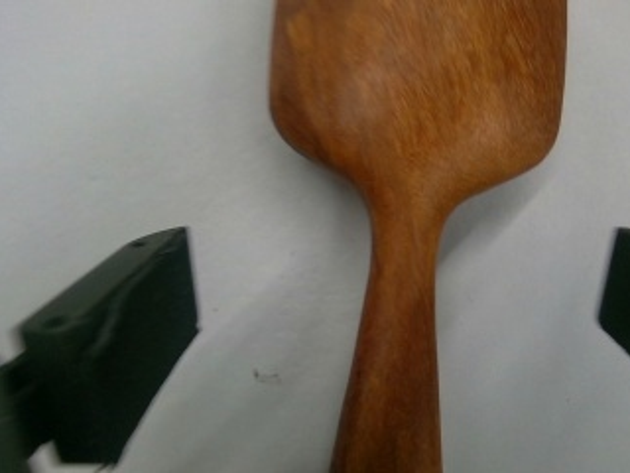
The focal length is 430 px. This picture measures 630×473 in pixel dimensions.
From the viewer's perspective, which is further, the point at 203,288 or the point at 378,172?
the point at 203,288

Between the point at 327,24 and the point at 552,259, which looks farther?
the point at 552,259

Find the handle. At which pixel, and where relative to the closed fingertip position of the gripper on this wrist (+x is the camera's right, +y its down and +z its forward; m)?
[394, 345], offset (-0.003, 0.021, -0.022)

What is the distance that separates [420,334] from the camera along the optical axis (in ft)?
0.29

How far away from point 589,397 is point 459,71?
0.383ft

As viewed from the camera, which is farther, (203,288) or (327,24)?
(203,288)

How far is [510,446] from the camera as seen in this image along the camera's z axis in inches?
5.26

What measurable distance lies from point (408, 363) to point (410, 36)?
7.2 centimetres

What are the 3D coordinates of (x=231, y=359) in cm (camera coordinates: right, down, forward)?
(-2.6, 3.8, 13.6)

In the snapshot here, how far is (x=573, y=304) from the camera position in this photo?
142 mm

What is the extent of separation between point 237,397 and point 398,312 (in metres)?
0.07

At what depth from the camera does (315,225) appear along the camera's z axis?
0.15 m

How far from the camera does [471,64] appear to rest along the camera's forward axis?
0.312ft

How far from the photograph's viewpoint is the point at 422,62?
0.09m

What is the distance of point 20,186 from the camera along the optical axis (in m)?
0.15

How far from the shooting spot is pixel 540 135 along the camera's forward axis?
10.1 centimetres

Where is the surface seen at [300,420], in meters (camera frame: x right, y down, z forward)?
(-0.004, 0.056, 0.131)

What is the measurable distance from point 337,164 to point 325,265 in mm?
52
